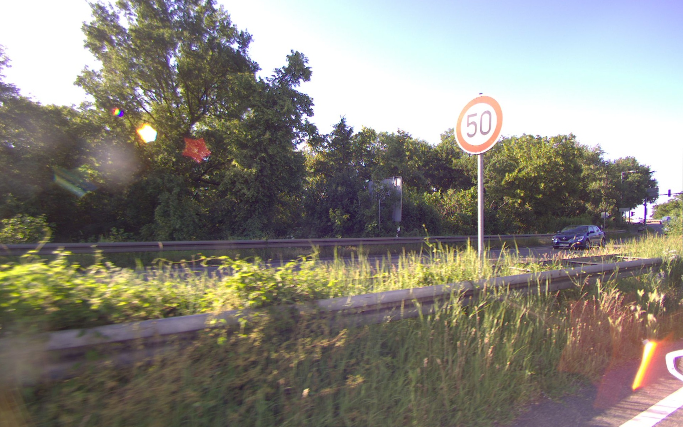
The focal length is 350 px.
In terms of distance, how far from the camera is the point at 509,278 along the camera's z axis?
450cm

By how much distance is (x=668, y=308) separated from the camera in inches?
218

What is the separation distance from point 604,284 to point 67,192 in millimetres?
27812

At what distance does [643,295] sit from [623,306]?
1.09 feet

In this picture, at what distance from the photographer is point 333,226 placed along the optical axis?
58.9 feet

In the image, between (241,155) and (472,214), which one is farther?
(472,214)

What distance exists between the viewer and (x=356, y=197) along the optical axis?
1776 cm

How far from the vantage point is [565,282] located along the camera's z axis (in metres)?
5.32

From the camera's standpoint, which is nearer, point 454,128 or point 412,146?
point 454,128

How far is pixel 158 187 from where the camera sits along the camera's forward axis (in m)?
20.5

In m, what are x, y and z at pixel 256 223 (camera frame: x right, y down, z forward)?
(-4.68, 0.38, 18.68)

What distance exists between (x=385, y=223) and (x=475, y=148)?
13042mm

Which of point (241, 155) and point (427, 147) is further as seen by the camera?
point (427, 147)

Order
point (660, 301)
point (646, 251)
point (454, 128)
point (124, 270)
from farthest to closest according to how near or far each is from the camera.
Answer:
point (124, 270), point (646, 251), point (660, 301), point (454, 128)

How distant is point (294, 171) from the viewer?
21.9 meters

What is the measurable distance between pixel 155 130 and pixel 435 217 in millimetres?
19476

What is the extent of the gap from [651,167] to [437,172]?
129 ft

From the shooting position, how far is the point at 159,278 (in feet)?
28.4

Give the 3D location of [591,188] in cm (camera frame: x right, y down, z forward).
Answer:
(2980, -320, 4225)

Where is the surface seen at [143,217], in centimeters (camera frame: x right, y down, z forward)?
(-1196, 9, 2090)

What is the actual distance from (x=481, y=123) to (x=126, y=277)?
29.3 feet

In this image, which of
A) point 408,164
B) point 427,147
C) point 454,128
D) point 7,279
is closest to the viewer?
point 454,128

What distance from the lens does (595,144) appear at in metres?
42.1
